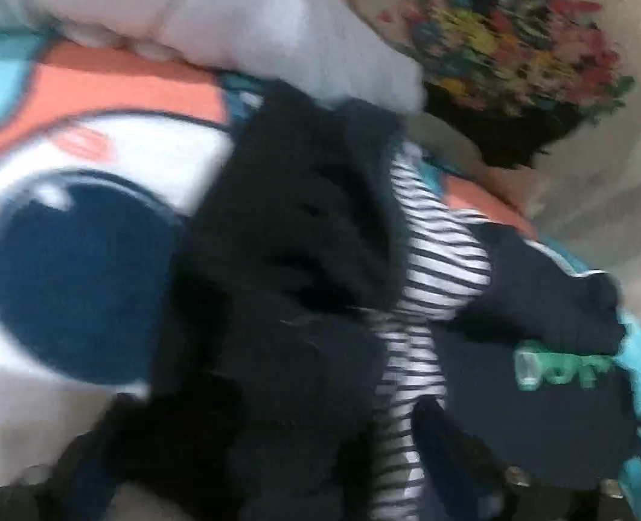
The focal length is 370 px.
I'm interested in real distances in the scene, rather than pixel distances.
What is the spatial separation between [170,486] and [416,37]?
25.3cm

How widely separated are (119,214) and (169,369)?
0.071 m

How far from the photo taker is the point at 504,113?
208mm

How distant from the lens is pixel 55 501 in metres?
0.051

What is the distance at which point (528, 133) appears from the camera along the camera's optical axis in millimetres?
213

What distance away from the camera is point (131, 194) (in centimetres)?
14.7

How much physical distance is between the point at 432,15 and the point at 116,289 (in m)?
0.215

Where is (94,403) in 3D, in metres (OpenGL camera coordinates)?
(-0.073, -0.046, -0.098)

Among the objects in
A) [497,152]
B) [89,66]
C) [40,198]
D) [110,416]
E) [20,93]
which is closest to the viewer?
[110,416]

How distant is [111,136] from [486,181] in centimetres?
27.3

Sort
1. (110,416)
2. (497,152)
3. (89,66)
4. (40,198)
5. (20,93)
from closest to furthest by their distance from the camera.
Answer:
1. (110,416)
2. (40,198)
3. (20,93)
4. (89,66)
5. (497,152)

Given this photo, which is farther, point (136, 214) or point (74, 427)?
point (136, 214)

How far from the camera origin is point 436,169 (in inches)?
10.53

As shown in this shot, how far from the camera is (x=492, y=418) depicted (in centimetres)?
16.4

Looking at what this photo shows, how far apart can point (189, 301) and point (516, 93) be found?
0.713ft

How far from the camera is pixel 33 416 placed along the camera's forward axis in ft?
0.277

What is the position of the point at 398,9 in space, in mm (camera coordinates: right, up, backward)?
(51, 150, -183)

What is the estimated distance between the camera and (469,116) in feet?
0.746

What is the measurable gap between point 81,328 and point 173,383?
0.129ft

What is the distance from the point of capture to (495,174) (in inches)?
10.71

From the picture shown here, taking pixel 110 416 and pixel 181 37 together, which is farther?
pixel 181 37

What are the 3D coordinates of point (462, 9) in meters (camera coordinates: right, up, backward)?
(0.082, 0.140, -0.161)

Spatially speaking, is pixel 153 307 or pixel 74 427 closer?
pixel 74 427
